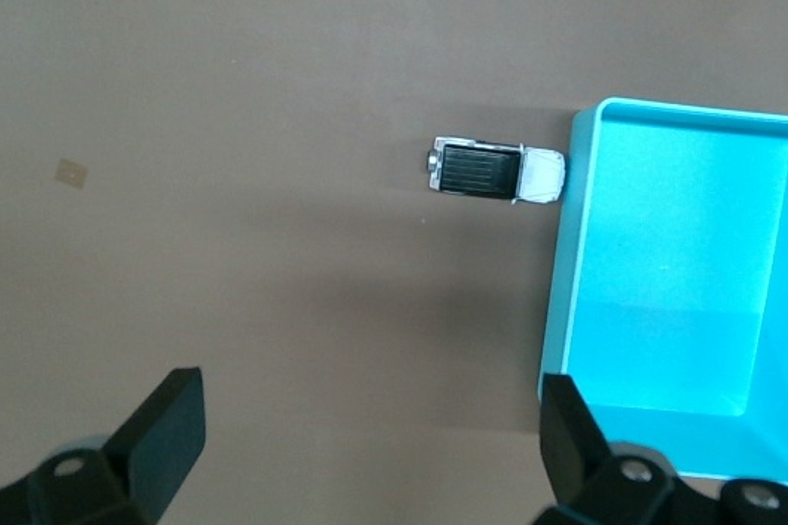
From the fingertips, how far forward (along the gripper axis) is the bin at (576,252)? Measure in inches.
approx. 12 inches
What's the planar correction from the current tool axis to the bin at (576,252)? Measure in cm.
right by 15 centimeters, down by 4 centimeters
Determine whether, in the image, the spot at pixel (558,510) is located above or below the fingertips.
below
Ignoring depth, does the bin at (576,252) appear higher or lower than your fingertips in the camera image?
higher
